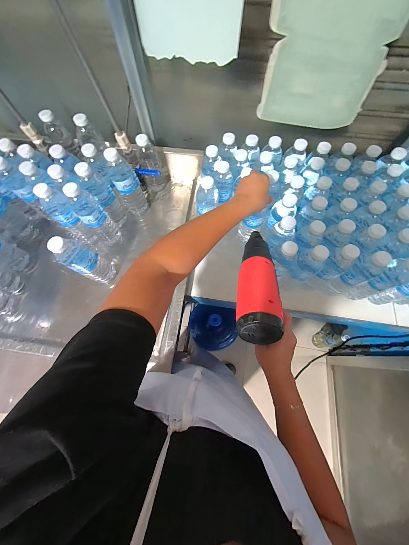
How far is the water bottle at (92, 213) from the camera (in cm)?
54.1
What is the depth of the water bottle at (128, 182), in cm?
57.1
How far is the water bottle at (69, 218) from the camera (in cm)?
53.3
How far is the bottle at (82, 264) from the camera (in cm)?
50.2
